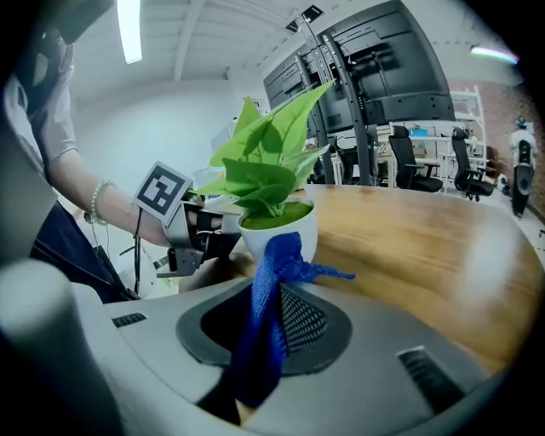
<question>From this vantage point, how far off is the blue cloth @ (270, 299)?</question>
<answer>The z-distance from the camera to the blue cloth @ (270, 299) is 0.089 metres.</answer>
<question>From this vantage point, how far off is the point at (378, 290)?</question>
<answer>The z-distance from the camera to the point at (378, 290) is 0.101 metres.</answer>
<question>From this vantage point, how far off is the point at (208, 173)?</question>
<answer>The z-distance from the camera to the point at (208, 173) is 1.031 metres.</answer>
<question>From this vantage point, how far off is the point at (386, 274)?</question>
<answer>The z-distance from the camera to the point at (386, 274) is 0.112 metres.</answer>
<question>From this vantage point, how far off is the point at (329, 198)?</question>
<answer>The z-distance from the camera to the point at (329, 198) is 0.374 metres.</answer>
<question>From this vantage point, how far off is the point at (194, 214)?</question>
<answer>The z-distance from the camera to the point at (194, 214) is 0.156 metres.</answer>
